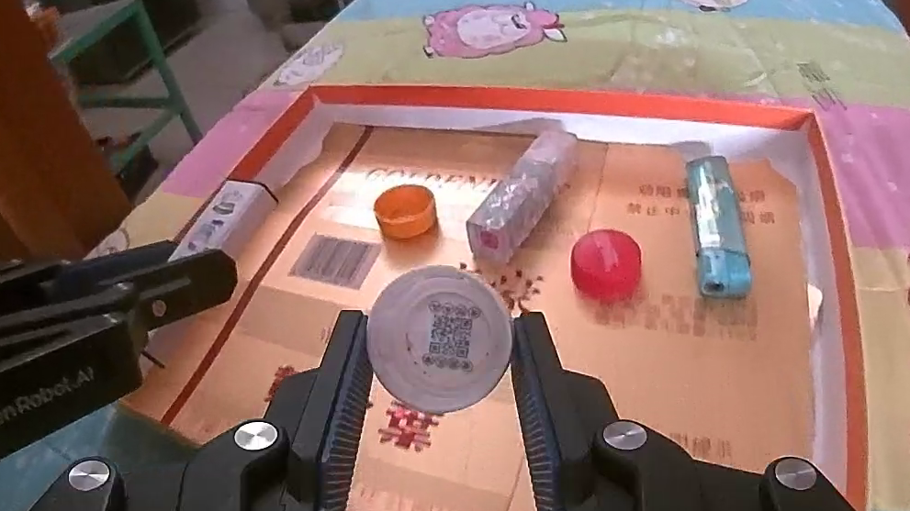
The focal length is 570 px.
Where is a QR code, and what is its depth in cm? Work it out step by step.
Pixel: (454, 320)
Edges: (447, 368), (455, 302)
Apparent size = sqrt((455 - 447)^2 + (368 - 302)^2) = 66 px
Physical size ≈ 1.4 cm
Depth = focal length * physical size / apparent size = 570 * 1.4 / 66 = 12.1 cm
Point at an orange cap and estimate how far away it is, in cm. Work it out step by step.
Pixel: (408, 208)
Edges: (377, 219), (434, 204)
Apparent size = sqrt((434 - 377)^2 + (219 - 204)^2) = 59 px
Physical size ≈ 2.9 cm
Depth = focal length * physical size / apparent size = 570 * 2.9 / 59 = 28.0 cm
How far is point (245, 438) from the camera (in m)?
0.073
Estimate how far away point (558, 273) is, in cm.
23.7
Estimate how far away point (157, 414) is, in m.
0.214
